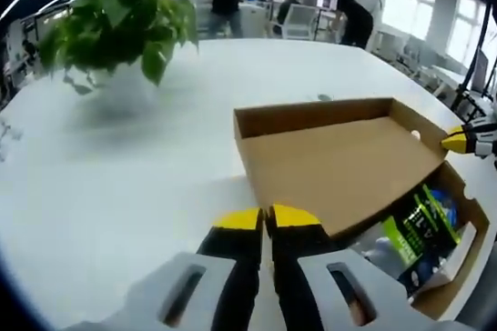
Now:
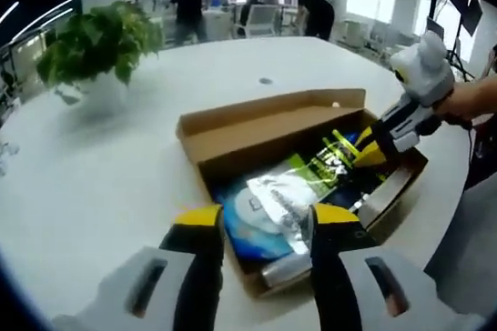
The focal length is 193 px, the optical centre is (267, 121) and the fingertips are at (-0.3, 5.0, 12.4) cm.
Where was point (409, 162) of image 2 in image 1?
[474, 216]
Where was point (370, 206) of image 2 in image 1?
[445, 273]
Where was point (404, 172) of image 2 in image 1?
[471, 229]
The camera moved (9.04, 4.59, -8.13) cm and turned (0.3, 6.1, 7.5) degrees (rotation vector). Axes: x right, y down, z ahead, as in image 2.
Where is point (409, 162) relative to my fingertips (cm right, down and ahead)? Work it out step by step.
In image 1: (474, 216)
Lens distortion: too large to triangulate
Estimated depth: about 23.9 cm
Right of the camera: about 22.4 cm
Down from the camera: about 6.4 cm
From the fingertips = (right, down, depth) - fingertips = (22.4, 6.4, 23.9) - (-0.3, 5.0, 12.4) = (22.7, 1.4, 11.5) cm
Between the fingers? no
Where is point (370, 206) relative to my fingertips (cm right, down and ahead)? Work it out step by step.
In image 1: (445, 273)
Lens distortion: too large to triangulate
Estimated depth: about 18.9 cm
Right of the camera: about 12.2 cm
Down from the camera: about 10.1 cm
From the fingertips = (right, down, depth) - fingertips = (12.2, 10.1, 18.9) - (-0.3, 5.0, 12.4) = (12.5, 5.1, 6.5) cm
Between the fingers? no
